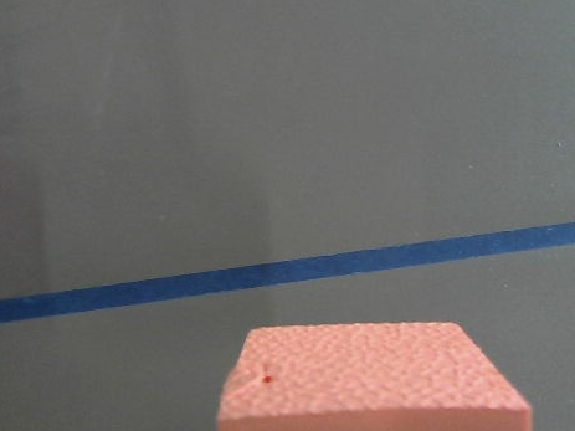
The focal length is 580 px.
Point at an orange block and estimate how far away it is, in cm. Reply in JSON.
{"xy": [360, 390], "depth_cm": 10.8}
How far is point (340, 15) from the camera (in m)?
0.290
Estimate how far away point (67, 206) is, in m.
0.271
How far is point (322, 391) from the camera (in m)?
0.108
